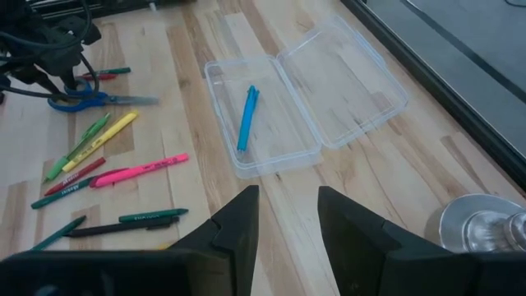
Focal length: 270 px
Prompt: Tell me the sideways offset of the blue pen relative to the end effector. Reply in plain English.
Response: 3.8 cm left.

Prompt: How far is the blue pen beyond where the jaws currently end, along the gripper axis? Reply in plain English.
Response: 31.6 cm from the fingertips.

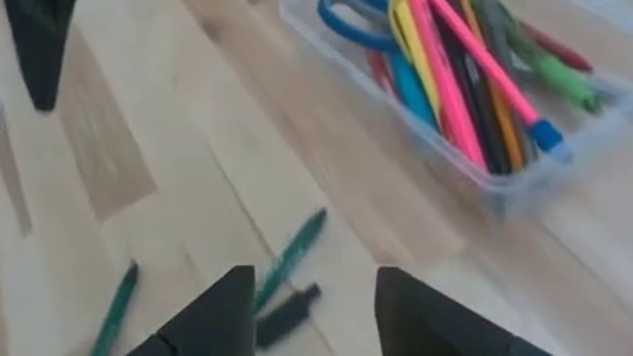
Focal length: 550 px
Prompt: Tell me the sideways offset of the blue-handled scissors at <358, 10> relative to the end effector. Reply in plain English.
Response: 5.0 cm right.

Prompt: How far is the blue-handled scissors at <358, 10> beyond where the jaws currently end, along the gripper axis? Reply in plain English.
Response: 28.7 cm from the fingertips.

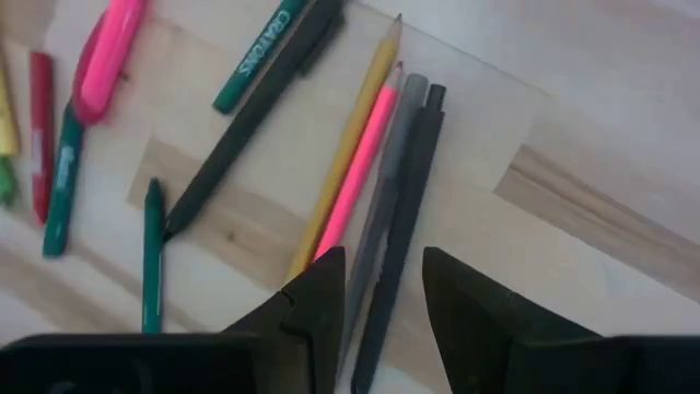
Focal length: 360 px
Prompt: Tell me the sideways offset of the yellow pencil at <348, 142> relative to the end effector. Reply in plain English.
Response: 1.2 cm left.

Prompt: How far is the black pen at <403, 224> beyond where the jaws currently end, along the gripper axis? Reply in plain English.
Response: 4.1 cm from the fingertips.

